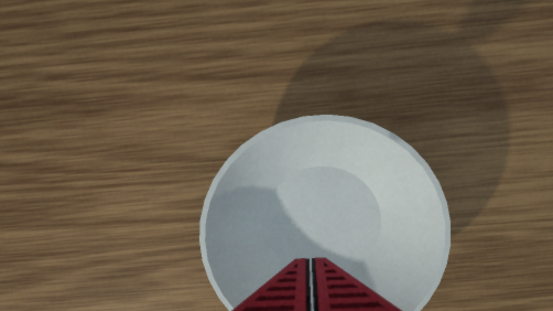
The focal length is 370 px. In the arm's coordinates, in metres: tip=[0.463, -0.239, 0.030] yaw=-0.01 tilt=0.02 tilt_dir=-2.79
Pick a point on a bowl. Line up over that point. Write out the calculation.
Bowl: at (326, 211)
Going straight down, the gripper lands at: (310, 217)
Gap right in the picture: about 0.010 m
Gap up in the picture: about 0.003 m
Picture right, in the arm's axes = (cos(yaw), sin(yaw)) = (cos(-0.01), sin(-0.01)) = (1.000, -0.010)
Picture up, in the arm's axes = (-sin(yaw), cos(yaw)) = (0.010, 1.000)
Move = gap right * picture right + gap up * picture up = 0.010 * (1.000, -0.010) + 0.003 * (0.010, 1.000) = (0.010, 0.003) m
New position = tip + move = (0.463, -0.239) + (0.010, 0.003) = (0.473, -0.236) m
Length of the move = sqrt(0.010^2 + 0.003^2) = 0.010 m
Lined up already (within 0.02 m)? 0.010 < 0.02, so yes
